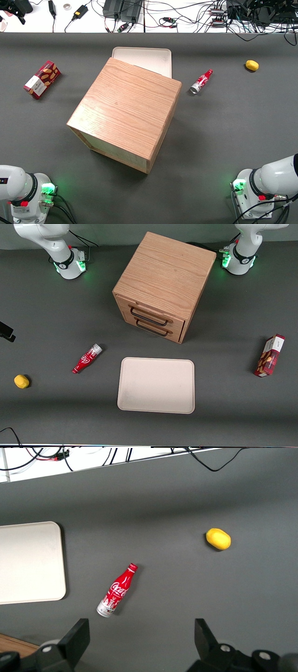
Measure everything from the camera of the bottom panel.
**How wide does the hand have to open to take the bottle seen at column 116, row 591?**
5.2 centimeters.

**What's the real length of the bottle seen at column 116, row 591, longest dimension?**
19.1 centimeters.

